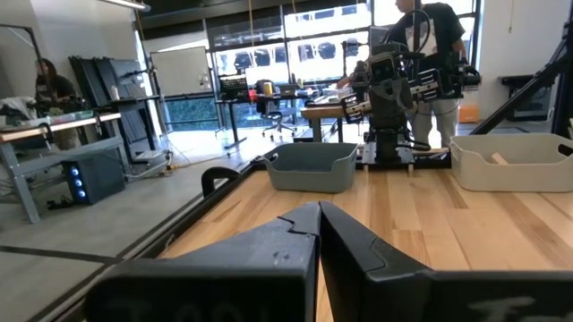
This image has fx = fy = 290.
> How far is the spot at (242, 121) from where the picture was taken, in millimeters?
5052 millimeters
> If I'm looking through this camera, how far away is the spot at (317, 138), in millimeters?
2146 millimeters
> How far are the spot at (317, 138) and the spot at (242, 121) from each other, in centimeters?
313.2 centimeters
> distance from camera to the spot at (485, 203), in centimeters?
50.6 centimeters
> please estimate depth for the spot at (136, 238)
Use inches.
88.6 inches
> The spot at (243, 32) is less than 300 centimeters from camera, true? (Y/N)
N
